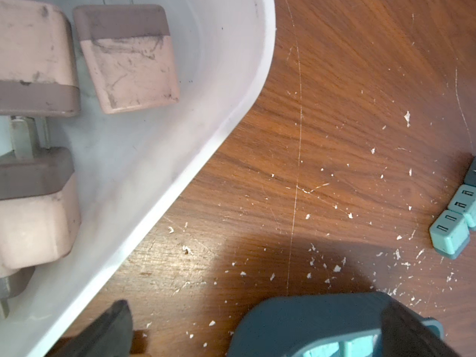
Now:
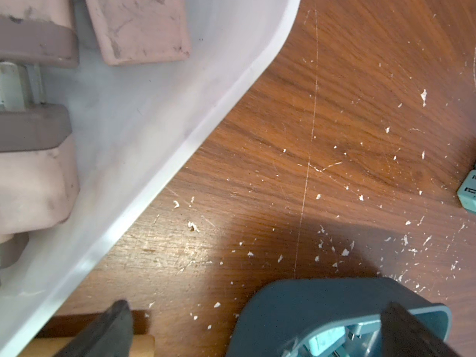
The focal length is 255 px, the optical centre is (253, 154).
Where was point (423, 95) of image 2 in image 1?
[406, 117]
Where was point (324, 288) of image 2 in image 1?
[314, 305]
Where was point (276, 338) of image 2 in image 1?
[266, 356]
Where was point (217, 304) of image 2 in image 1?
[212, 323]
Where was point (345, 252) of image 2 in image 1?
[337, 268]
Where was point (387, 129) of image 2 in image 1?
[373, 150]
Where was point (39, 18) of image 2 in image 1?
[45, 80]
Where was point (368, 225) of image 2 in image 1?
[359, 242]
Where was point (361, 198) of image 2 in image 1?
[350, 215]
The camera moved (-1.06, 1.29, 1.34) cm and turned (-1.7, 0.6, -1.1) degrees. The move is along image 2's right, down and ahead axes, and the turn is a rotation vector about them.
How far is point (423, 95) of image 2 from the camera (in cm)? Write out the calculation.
Same point in image 1: (406, 117)
Lens distortion: small
Without the rotation = (406, 117) rotated by (1.7, -0.6, 1.1) degrees = (404, 112)
Shift in x = 404 - 423 = -19 px
Pixels from centre = 404 - 253 = 151 px
Depth = (focal length * move right - pixels from centre * move ahead) / shift = (255 * (-1.06) - 151 * 1.34) / (-19) = (-270.3 - 202.34) / (-19) = -472.64 / (-19) = 24.9 cm
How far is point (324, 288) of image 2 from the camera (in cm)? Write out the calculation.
Same point in image 1: (314, 305)
Lens distortion: small, but non-square pixels can throw off triangulation
Estimated depth ~ 21.9 cm
